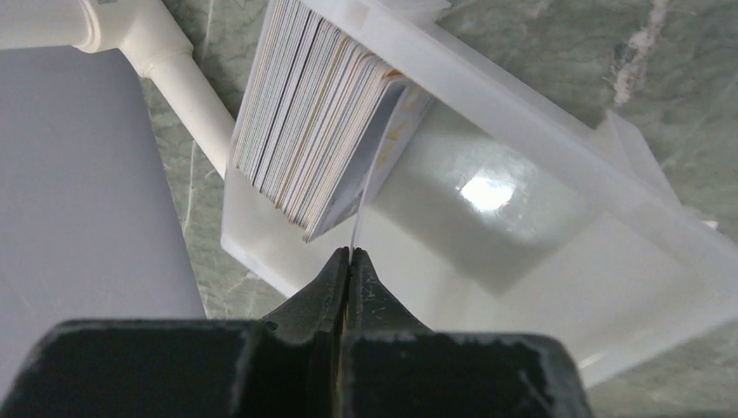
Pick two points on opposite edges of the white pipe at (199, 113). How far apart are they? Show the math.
Physical span ~ 2.4 cm
Edge pixels: (184, 125), (219, 100)
Span in pixels = sqrt((219 - 184)**2 + (125 - 100)**2) = 43 px
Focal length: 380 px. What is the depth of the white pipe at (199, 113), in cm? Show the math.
Depth = focal length * physical span / span in pixels = 380 * 2.4 / 43 = 21.2 cm
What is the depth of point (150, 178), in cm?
29.2
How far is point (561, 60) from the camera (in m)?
0.151
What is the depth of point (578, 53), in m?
0.147
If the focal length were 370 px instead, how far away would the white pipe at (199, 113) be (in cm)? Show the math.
Depth = focal length * physical span / span in pixels = 370 * 2.4 / 43 = 20.7 cm
